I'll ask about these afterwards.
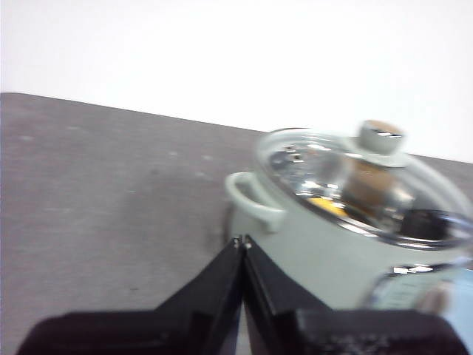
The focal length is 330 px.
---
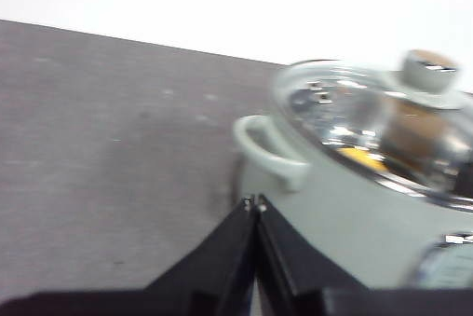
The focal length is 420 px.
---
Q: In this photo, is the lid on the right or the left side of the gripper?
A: right
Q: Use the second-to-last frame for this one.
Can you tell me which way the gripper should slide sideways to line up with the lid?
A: right
